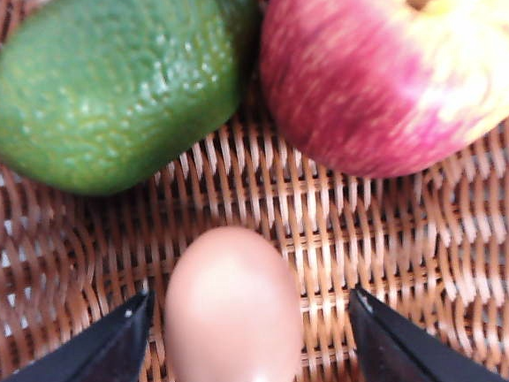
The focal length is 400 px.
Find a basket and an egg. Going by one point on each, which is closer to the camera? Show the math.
Basket: at (433, 240), depth: about 15.2 cm
Egg: at (235, 327), depth: about 11.3 cm
Compare the depths: 11.3 < 15.2
Closer to the camera: egg
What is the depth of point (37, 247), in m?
0.127
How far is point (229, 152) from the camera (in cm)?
14.8
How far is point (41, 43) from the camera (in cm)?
9.1
